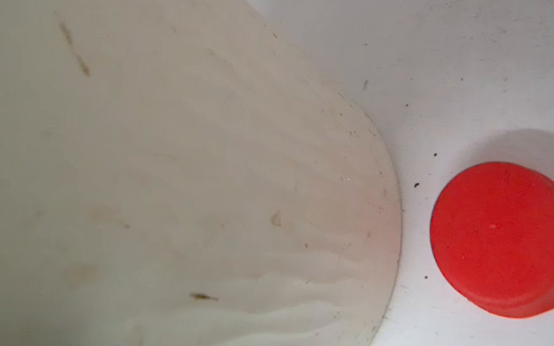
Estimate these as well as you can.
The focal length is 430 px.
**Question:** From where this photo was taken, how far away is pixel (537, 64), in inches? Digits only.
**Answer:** 8.7

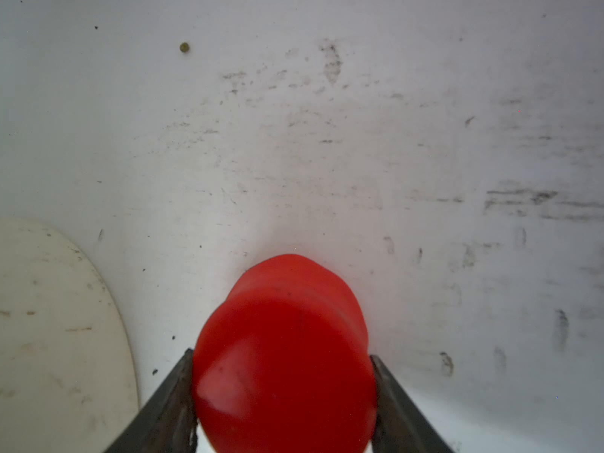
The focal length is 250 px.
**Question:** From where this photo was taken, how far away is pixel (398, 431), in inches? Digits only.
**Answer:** 2.8

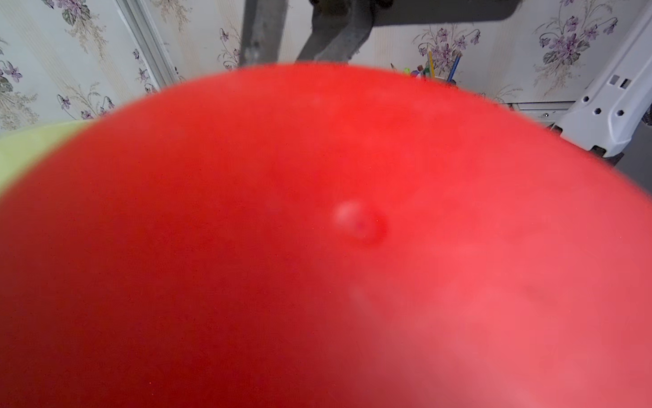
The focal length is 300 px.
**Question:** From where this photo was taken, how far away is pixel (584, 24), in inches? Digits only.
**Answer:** 24.0

